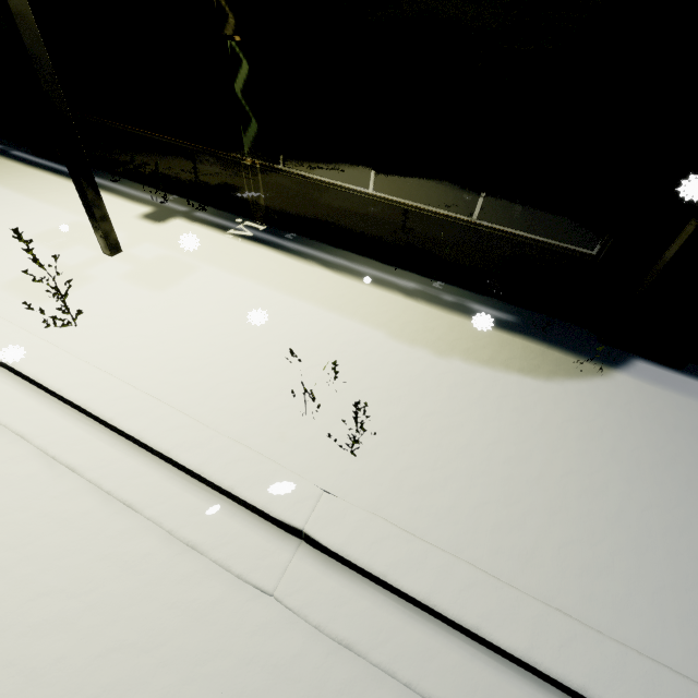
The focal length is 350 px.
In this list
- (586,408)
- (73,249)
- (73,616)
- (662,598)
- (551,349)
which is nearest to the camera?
(73,616)

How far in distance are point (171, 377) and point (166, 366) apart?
0.18 meters

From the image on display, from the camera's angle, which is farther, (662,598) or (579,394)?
(579,394)

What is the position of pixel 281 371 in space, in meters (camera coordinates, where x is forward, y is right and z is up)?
(3.63, -0.70, -0.23)

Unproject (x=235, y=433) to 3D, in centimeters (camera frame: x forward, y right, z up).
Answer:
(306, -100, -74)

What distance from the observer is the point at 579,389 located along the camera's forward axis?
12.7 feet

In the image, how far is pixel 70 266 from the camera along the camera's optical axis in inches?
181

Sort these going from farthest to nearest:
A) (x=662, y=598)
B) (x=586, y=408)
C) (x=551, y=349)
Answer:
(x=551, y=349)
(x=586, y=408)
(x=662, y=598)

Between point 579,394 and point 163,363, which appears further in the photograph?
point 579,394

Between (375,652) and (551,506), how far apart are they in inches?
68.7

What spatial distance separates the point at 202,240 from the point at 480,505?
5150mm

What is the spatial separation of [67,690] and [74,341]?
2.89m

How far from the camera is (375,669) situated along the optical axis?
7.36ft

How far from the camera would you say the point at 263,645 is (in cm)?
228

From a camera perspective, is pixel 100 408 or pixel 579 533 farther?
pixel 100 408

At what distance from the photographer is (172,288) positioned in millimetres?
4465

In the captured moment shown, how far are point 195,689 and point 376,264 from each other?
16.1 ft

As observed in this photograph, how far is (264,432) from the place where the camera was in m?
3.10

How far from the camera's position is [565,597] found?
2.41m

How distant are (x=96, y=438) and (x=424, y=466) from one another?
9.54 feet

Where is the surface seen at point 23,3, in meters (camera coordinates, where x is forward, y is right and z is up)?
(3.21, -2.99, 3.17)

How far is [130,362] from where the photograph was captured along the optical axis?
3.52m

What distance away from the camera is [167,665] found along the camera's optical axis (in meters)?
2.16
